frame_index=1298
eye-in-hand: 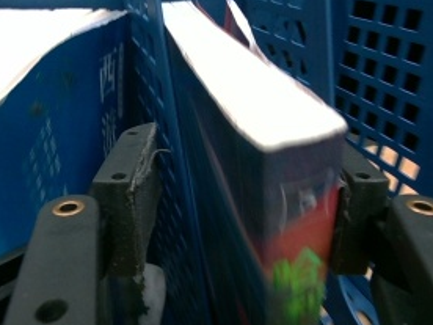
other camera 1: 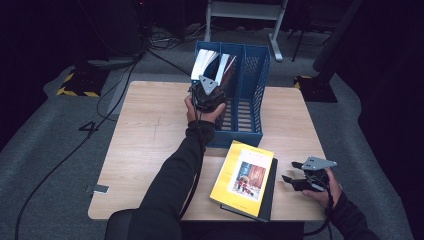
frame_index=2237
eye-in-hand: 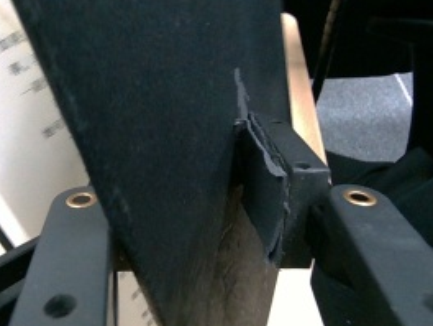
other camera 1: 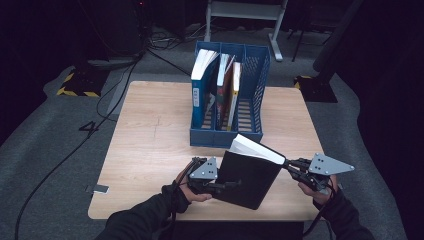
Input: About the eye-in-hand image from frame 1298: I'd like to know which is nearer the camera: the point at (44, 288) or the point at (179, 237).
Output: It looks like the point at (44, 288) is nearer.
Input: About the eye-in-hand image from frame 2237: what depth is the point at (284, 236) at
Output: Maybe 3.2 in.
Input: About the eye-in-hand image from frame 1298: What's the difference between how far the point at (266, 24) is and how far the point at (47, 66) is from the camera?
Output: 4.5 in, approximately.
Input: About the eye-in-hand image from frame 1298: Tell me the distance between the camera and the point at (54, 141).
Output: About 3.9 in from the camera.
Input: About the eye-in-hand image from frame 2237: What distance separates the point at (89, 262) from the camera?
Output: Its depth is about 2.2 in.
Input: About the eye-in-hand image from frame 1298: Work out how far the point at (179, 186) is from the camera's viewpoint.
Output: Around 6.3 in.
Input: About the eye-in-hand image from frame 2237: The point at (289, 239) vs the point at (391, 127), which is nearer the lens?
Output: The point at (289, 239) sits closer.
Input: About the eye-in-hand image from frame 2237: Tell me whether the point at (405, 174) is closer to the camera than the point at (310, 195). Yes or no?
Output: No
